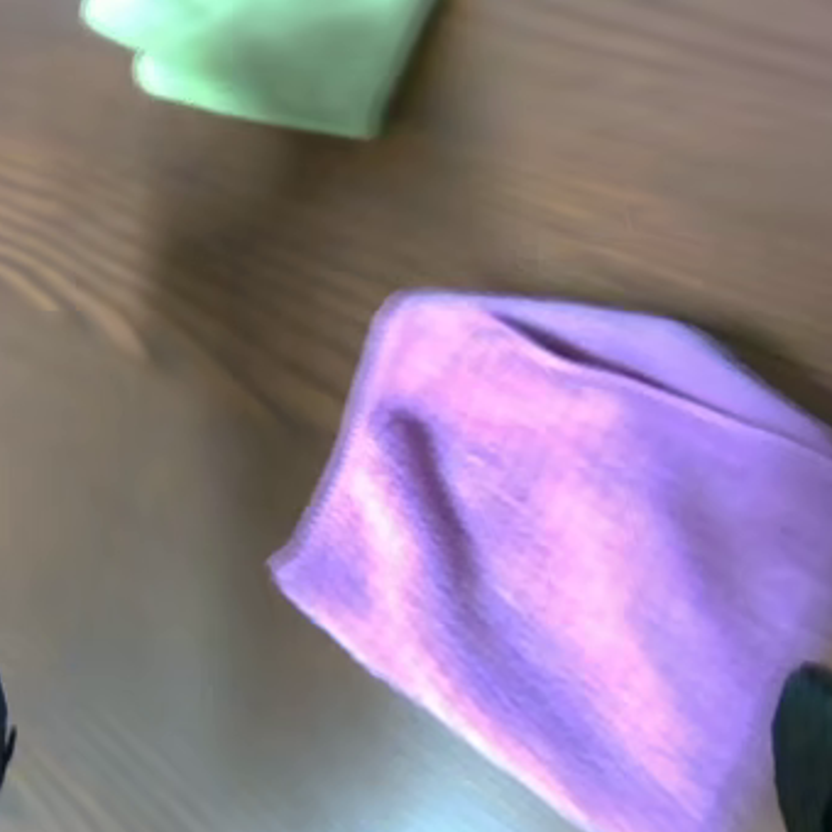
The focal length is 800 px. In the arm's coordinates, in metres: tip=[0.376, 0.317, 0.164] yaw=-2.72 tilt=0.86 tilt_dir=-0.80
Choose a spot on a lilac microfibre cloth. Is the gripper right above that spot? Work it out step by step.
Lilac microfibre cloth: at (576, 556)
Spot straight below the gripper: (571, 734)
Offset right in the picture ≈ 0.006 m
Offset up in the picture ≈ 0.048 m
Picture right, in the arm's axes = (cos(yaw), sin(yaw)) = (cos(-2.72), sin(-2.72)) = (-0.912, -0.409)
Picture up, in the arm's axes = (-sin(yaw), cos(yaw)) = (0.409, -0.912)
Move = offset right * picture right + offset up * picture up = 0.006 * (-0.912, -0.409) + 0.048 * (0.409, -0.912) = (0.014, -0.046) m
Target = tip + move = (0.376, 0.317) + (0.014, -0.046) = (0.390, 0.271) m
Length of the move = sqrt(0.014^2 + (-0.046)^2) = 0.048 m
Lined up (within 0.02 m)? 0.048 >= 0.02, so no
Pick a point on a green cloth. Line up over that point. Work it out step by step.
Green cloth: at (272, 59)
Spot straight below the gripper: (571, 734)
Offset right in the picture ≈ -0.108 m
Offset up in the picture ≈ 0.279 m
Picture right, in the arm's axes = (cos(yaw), sin(yaw)) = (cos(-2.72), sin(-2.72)) = (-0.912, -0.409)
Picture up, in the arm's axes = (-sin(yaw), cos(yaw)) = (0.409, -0.912)
Move = offset right * picture right + offset up * picture up = -0.108 * (-0.912, -0.409) + 0.279 * (0.409, -0.912) = (0.213, -0.210) m
Target = tip + move = (0.376, 0.317) + (0.213, -0.210) = (0.589, 0.107) m
Length of the move = sqrt(0.213^2 + (-0.210)^2) = 0.299 m
Lined up already (within 0.02 m)? 0.299 >= 0.02, so no
